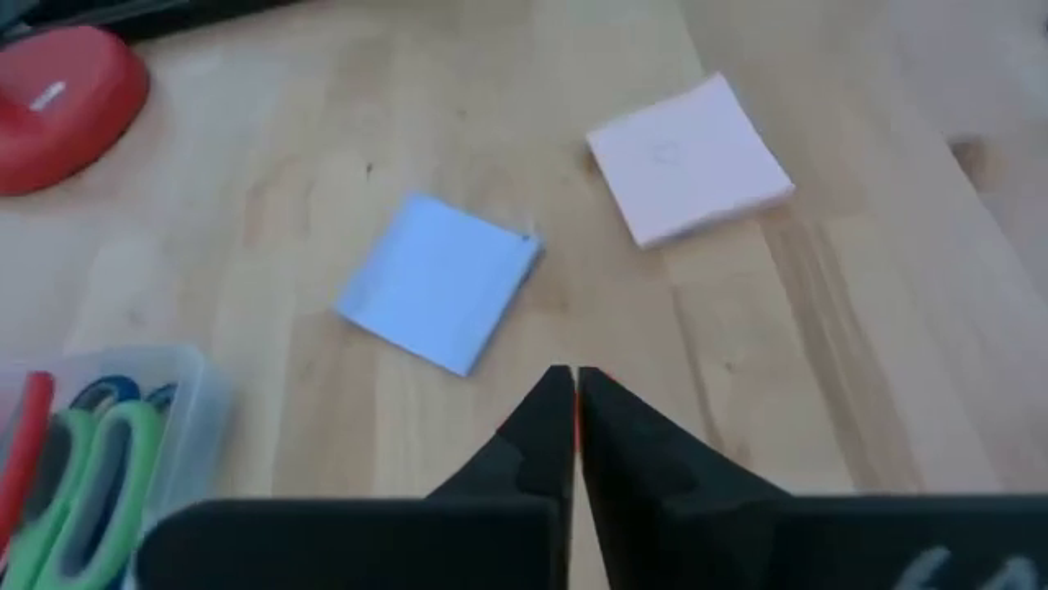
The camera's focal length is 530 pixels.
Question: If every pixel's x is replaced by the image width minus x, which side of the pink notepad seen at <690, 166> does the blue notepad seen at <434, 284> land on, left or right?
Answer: right

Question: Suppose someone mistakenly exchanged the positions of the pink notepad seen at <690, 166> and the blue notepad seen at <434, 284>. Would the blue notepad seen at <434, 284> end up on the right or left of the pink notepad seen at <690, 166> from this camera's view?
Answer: right

